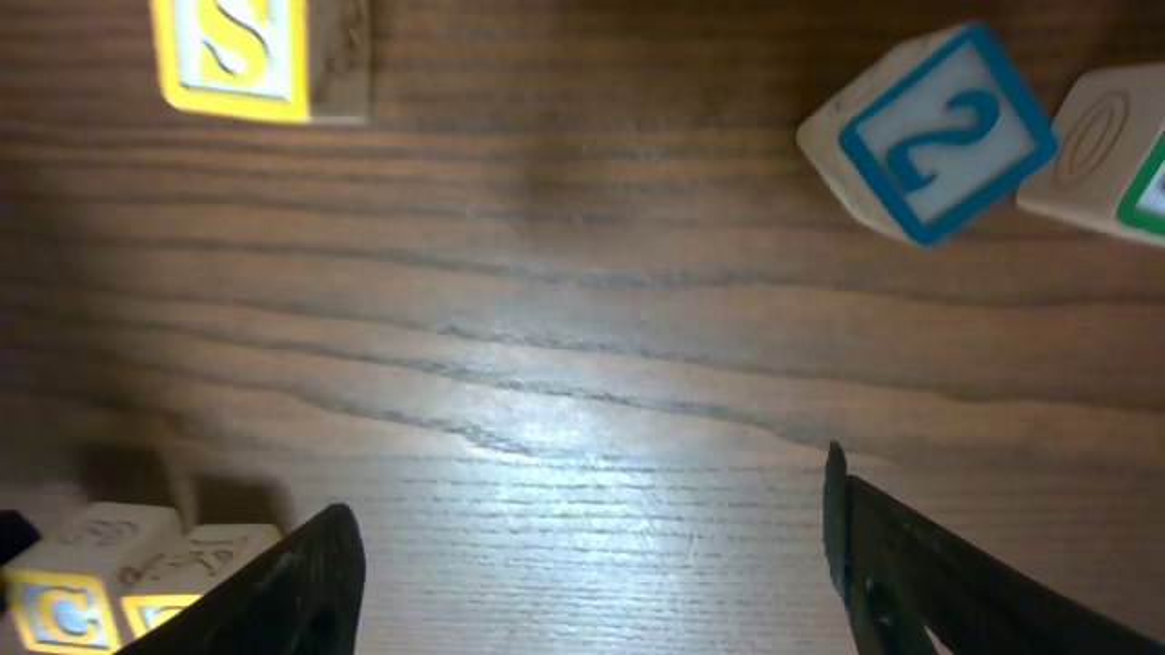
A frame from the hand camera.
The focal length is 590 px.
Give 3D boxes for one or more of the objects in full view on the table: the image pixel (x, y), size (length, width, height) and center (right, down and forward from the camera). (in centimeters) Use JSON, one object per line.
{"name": "wooden alphabet block", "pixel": [942, 128], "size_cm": [3.3, 3.2, 3.1], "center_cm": [6.6, -3.9, 12.2]}

